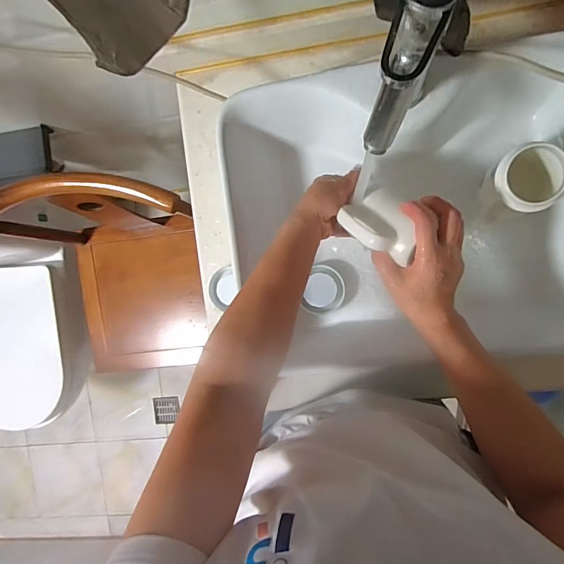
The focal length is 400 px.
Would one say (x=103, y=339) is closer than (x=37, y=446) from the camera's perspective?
Yes

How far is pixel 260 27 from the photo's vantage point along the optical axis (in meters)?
0.589

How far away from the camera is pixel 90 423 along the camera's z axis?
1.493 metres

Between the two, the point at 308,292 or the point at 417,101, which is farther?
the point at 308,292

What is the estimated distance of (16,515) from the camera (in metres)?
1.524

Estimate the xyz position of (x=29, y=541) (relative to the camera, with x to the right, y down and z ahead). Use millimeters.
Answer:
(-900, 936, 1437)

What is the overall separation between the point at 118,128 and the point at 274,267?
113.5cm

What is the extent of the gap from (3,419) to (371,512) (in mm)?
1194

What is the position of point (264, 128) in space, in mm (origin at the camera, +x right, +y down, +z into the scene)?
(-21, -207, 566)

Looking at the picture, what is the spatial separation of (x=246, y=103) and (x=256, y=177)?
0.096 metres

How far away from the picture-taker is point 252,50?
2.037 feet

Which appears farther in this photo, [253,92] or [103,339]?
[103,339]

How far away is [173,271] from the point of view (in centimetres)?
105.7

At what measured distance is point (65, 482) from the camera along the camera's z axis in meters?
1.507

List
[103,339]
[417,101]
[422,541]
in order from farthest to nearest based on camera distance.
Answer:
[103,339] > [417,101] > [422,541]

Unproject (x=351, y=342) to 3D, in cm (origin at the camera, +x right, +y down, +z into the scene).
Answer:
(10.9, 9.5, 60.9)

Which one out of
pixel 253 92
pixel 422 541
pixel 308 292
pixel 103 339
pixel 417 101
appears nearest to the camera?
pixel 422 541

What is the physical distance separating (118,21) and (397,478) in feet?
1.661

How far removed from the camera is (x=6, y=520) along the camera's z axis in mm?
1521

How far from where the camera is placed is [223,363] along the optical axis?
37.3 cm

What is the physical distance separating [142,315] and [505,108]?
2.946ft

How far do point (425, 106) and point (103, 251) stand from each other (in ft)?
2.806

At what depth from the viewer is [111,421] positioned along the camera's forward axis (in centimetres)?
150.2
